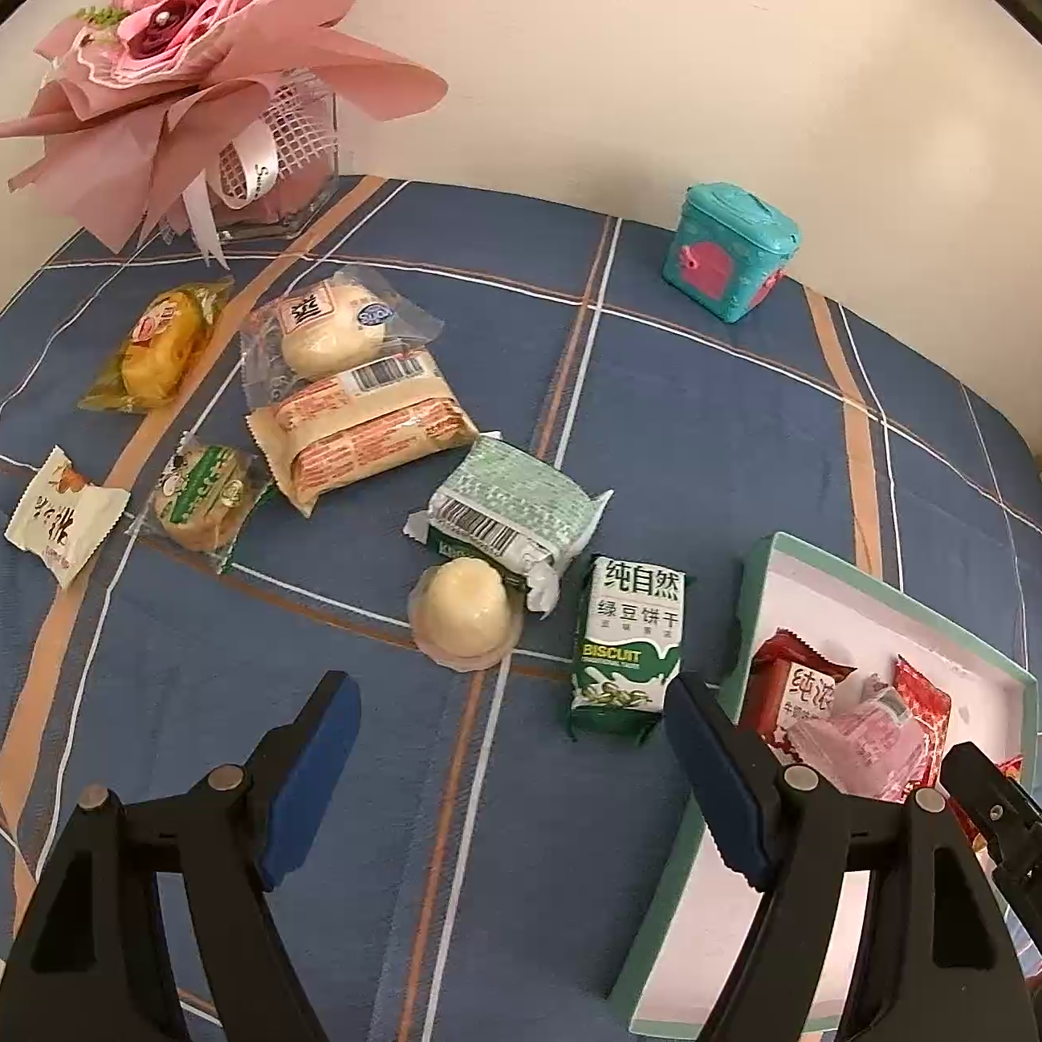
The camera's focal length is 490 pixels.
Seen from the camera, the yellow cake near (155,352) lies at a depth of 211 millimetres.
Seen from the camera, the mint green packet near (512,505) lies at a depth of 205 millimetres.
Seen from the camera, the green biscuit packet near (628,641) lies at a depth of 186 millimetres.
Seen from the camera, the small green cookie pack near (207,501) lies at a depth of 195 millimetres.
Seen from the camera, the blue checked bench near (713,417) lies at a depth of 269 millimetres.
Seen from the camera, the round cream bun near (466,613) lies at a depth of 177 millimetres.
